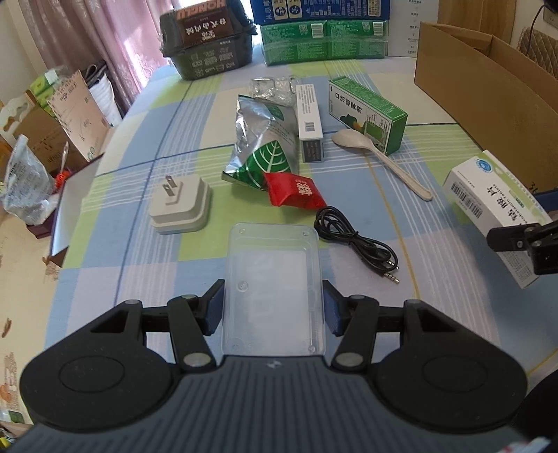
**Question:** At what distance from the camera does the spot at pixel (75, 342) appear?
A: 23 cm B: 11 cm C: 6 cm
**Answer:** C: 6 cm

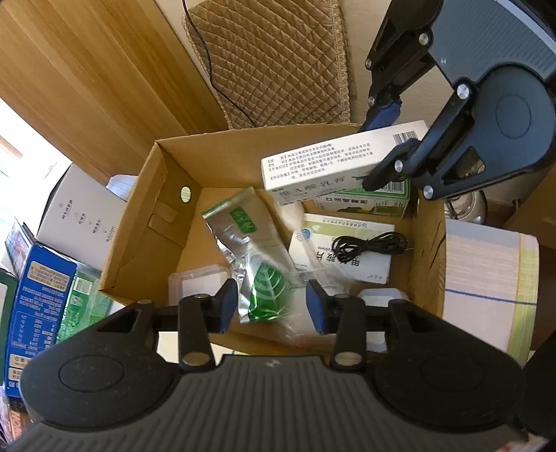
**Question:** At what distance from the camera does the spot at pixel (77, 212) appear?
A: 60 cm B: 34 cm
**Answer:** B: 34 cm

